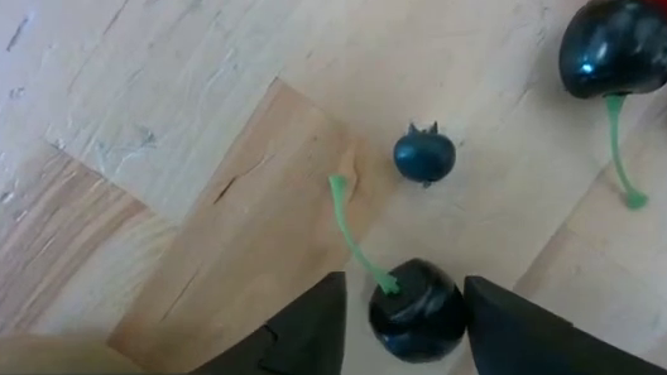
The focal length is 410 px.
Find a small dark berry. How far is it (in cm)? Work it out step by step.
Pixel: (425, 155)
Edges: (400, 172), (444, 136)
Size in pixels = sqrt((444 - 400)^2 + (172 - 136)^2) = 57 px
True size: about 1.4 cm
Depth = focal length * true size / size in pixels = 410 * 1.4 / 57 = 10.1 cm
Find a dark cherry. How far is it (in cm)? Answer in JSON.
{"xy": [416, 318], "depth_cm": 9.3}
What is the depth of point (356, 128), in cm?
10.8
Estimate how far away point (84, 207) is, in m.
0.108
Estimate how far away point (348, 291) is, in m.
0.114
